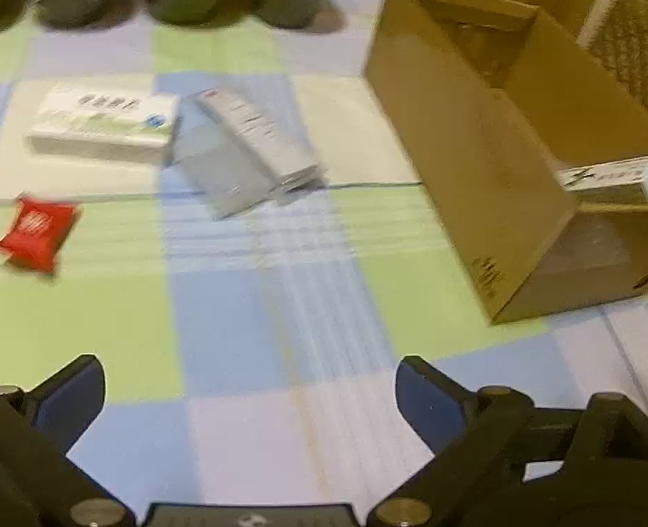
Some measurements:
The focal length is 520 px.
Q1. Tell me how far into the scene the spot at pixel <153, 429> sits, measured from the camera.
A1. Depth: 284 millimetres.

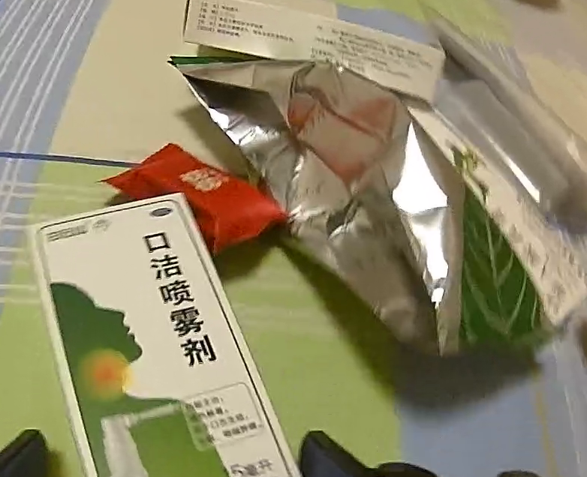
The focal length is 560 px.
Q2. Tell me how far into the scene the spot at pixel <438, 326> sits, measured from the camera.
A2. Depth: 160 millimetres.

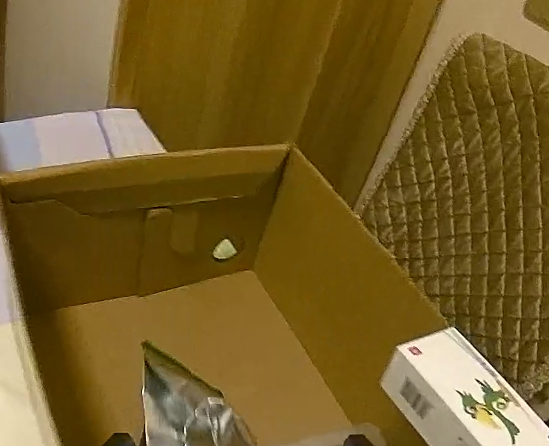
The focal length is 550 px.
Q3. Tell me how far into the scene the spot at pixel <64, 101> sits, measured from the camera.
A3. Depth: 825 millimetres.

